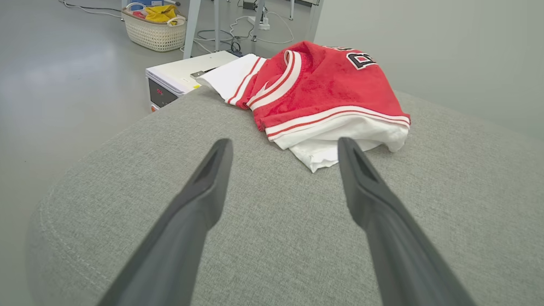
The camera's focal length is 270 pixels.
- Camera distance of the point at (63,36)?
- around 52.9 in
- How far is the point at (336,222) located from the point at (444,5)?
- around 23.9 in
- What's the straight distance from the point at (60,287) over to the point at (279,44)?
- around 65.9 in
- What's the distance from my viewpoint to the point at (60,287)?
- around 8.4 in
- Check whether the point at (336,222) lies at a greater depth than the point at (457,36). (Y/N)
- N
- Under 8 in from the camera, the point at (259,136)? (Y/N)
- N
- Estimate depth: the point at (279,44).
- around 65.5 in
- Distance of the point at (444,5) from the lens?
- around 22.0 in
